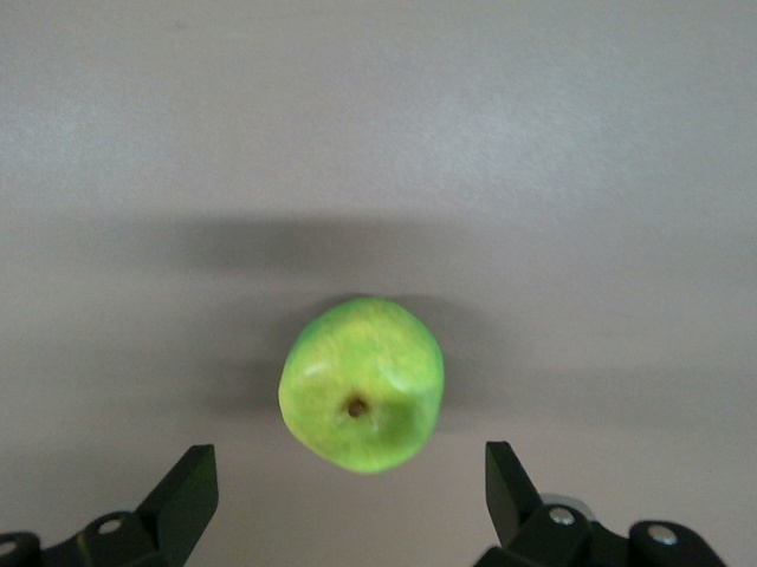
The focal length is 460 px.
Input: how should the end effector move to reach the green apple at (361,389), relative to itself
In inches, please.
Output: 0.1 right, 0.5 up, 1.3 forward
